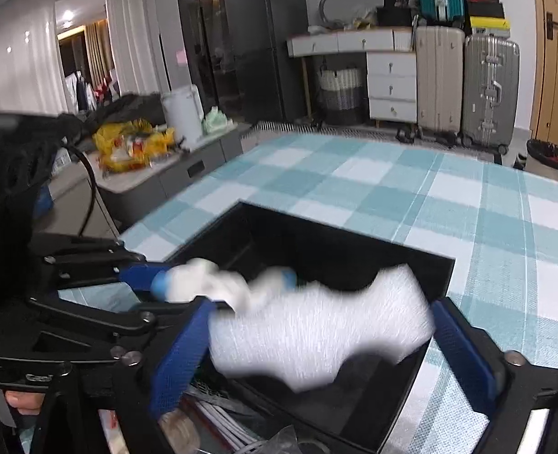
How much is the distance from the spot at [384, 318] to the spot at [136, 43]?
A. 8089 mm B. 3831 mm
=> B
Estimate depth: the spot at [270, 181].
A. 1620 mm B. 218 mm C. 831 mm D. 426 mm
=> D
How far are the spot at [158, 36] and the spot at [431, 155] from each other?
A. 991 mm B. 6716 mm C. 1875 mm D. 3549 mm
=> D
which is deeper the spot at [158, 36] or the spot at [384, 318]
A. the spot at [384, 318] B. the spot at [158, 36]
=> B
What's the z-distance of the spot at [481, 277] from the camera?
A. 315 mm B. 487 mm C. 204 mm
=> C
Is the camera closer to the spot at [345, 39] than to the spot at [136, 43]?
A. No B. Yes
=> B
